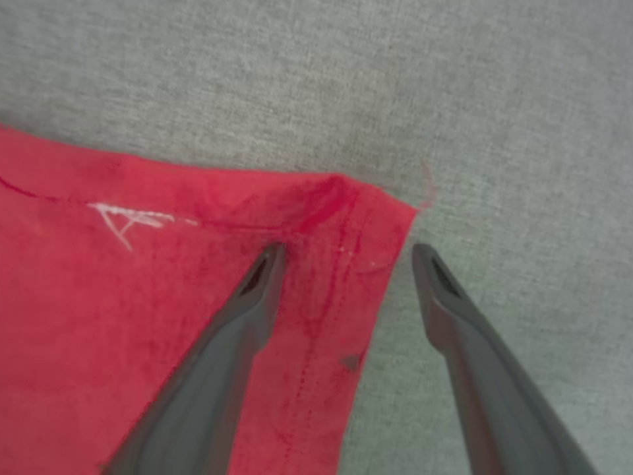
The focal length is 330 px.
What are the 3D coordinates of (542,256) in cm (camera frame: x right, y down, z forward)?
(8.3, 0.7, 11.0)

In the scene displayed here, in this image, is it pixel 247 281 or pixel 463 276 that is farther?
pixel 463 276

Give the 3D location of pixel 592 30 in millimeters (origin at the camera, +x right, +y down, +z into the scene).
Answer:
(101, -76, 104)

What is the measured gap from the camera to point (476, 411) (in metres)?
0.062

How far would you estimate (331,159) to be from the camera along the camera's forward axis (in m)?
0.101

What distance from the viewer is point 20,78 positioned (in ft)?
0.307

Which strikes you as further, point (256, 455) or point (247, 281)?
point (256, 455)

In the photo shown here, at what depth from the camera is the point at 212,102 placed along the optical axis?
97 mm

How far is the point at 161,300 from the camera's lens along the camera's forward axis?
0.328 ft

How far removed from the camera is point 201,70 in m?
0.096

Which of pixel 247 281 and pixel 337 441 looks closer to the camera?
pixel 247 281

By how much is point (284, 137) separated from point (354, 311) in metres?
0.059

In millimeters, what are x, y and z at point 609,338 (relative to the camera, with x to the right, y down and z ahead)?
(118, 41, 117)

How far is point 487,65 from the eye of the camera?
0.335 feet

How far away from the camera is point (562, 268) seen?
0.365ft

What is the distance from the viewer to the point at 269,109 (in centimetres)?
9.8

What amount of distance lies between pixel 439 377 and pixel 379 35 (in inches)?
4.66

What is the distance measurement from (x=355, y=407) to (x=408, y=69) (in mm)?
116

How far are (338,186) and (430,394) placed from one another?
3.23 inches
